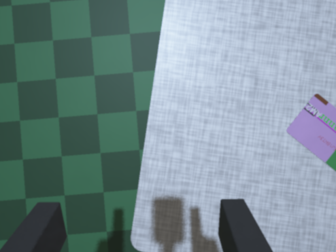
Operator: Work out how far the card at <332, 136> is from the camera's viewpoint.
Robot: 26 centimetres
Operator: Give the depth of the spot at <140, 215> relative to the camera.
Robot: 26 centimetres
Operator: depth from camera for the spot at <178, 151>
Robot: 26 centimetres
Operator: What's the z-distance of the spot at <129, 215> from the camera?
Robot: 26 centimetres
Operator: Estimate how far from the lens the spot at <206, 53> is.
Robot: 25 centimetres
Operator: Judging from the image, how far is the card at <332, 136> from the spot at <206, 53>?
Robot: 16 centimetres
